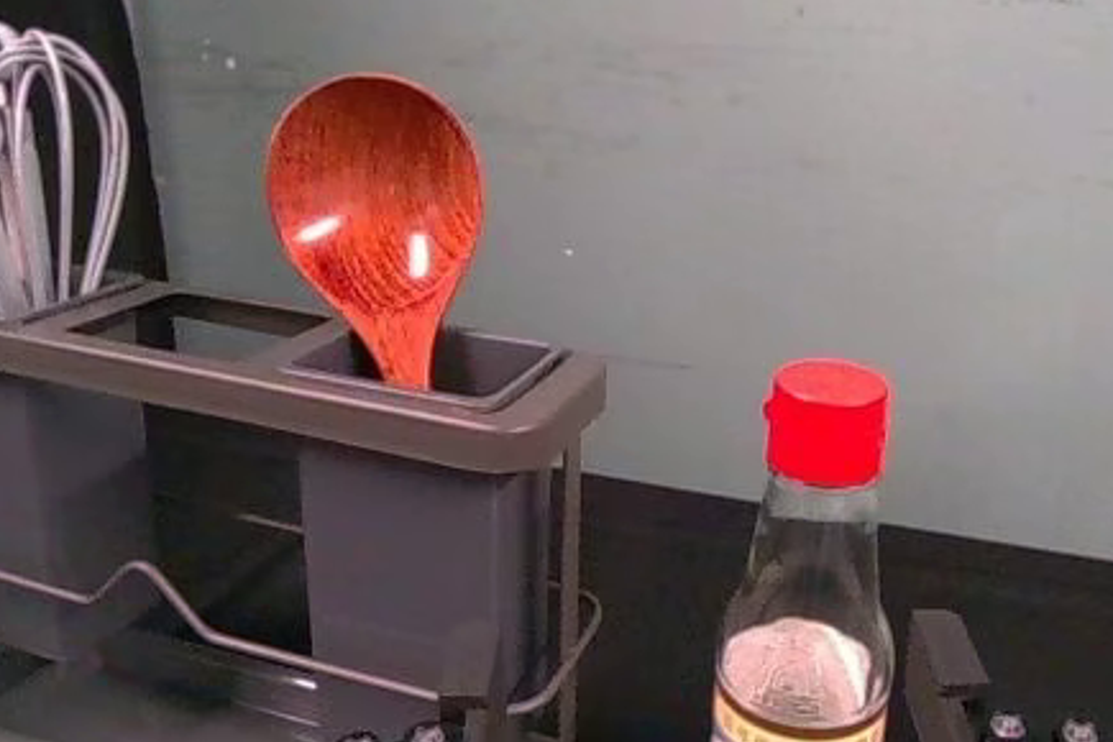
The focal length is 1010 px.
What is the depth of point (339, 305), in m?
0.287
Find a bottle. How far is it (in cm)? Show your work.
Location: (802, 658)
Opposite edges: (730, 603), (885, 617)
Size in pixels = sqrt((885 - 730)^2 + (617 - 603)^2) = 156 px
Physical size: about 3.9 cm
Depth = focal length * physical size / size in pixels = 1010 * 3.9 / 156 = 25.2 cm
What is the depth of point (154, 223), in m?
0.931
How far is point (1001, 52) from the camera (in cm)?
72.3
